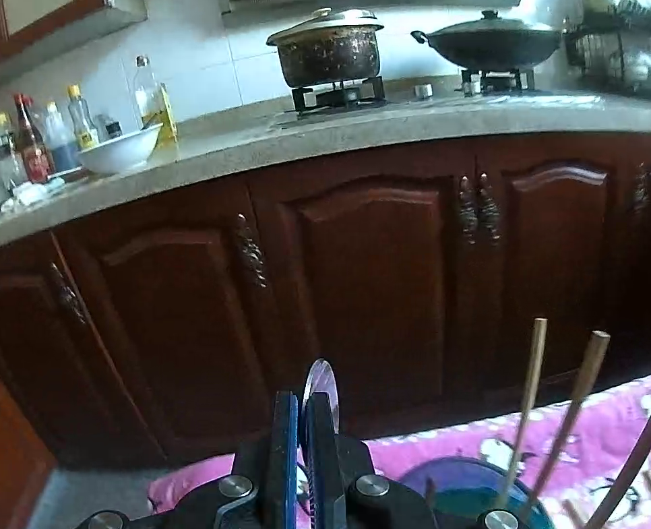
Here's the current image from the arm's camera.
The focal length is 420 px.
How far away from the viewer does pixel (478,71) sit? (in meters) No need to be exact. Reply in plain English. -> The range from the camera to pixel (478,71) is 0.87 metres.
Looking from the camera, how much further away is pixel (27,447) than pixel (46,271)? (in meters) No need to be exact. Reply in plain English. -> Seen from the camera, pixel (27,447) lies further off than pixel (46,271) by about 0.15 metres.
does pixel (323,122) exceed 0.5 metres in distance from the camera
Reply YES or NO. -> YES
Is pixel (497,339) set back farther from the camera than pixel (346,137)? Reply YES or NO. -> YES
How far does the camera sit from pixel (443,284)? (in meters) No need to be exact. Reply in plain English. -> As far as I can tell, pixel (443,284) is 0.79 metres from the camera.
